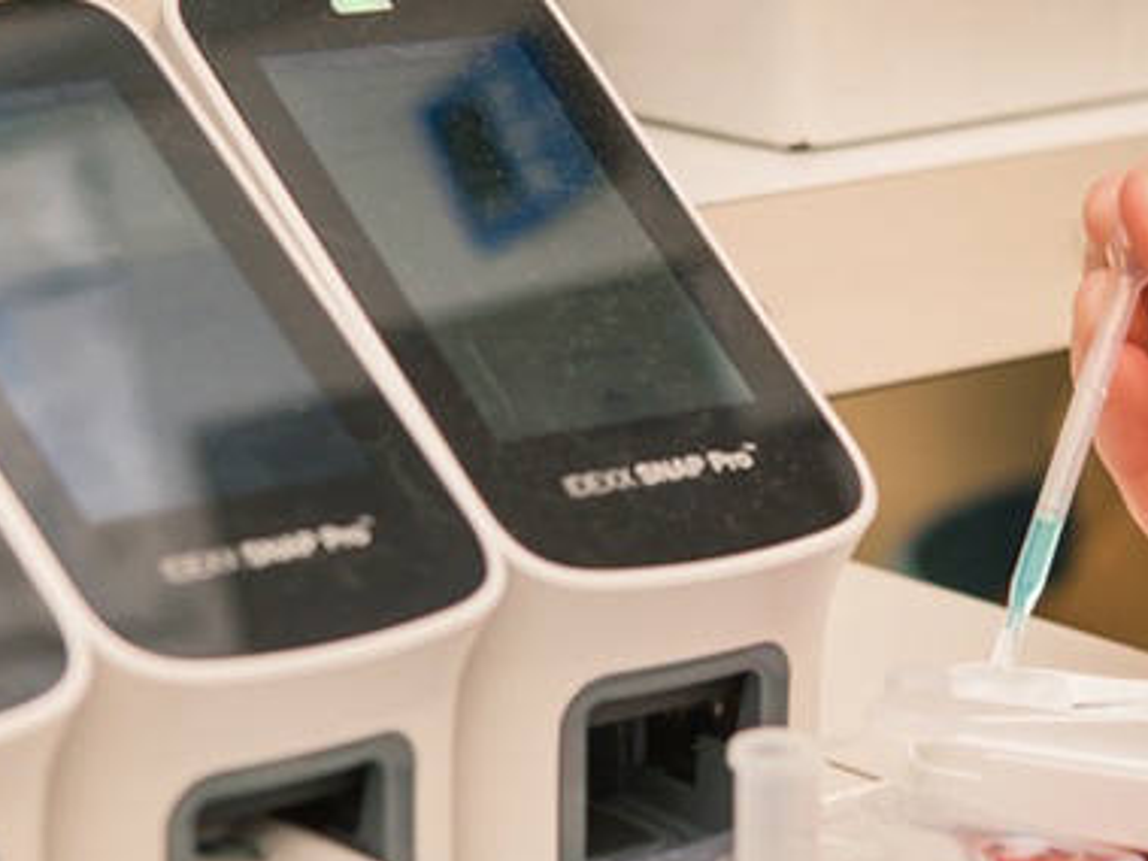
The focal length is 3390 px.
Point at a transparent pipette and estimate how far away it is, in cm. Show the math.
Location: (1070, 450)
Edges: (1001, 668), (1122, 225)
Apparent size = sqrt((1122 - 1001)^2 + (668 - 225)^2) = 459 px
Physical size: about 9.0 cm
Distance = focal length * physical size / apparent size = 3390 * 9.0 / 459 = 66.5 cm
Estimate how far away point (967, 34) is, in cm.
85.5
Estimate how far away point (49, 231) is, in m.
0.55
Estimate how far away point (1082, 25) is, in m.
0.88
